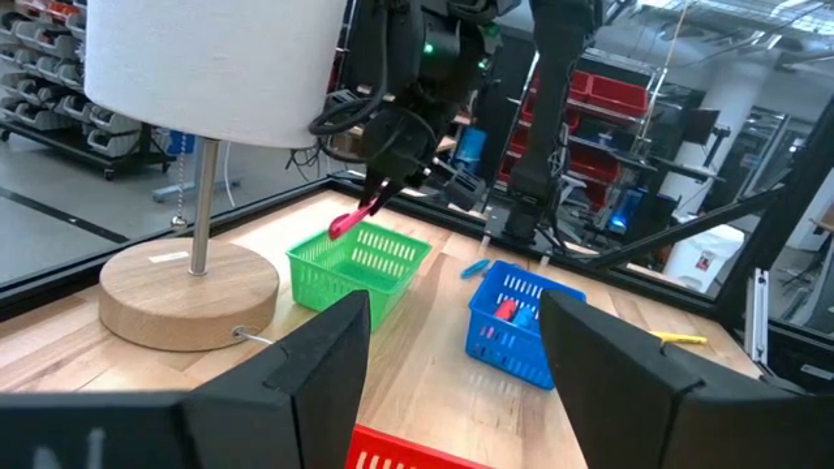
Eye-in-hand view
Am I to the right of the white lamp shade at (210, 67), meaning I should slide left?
yes

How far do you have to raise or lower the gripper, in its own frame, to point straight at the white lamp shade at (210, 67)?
up: 6.7cm

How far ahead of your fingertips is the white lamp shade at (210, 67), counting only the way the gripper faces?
18.5cm

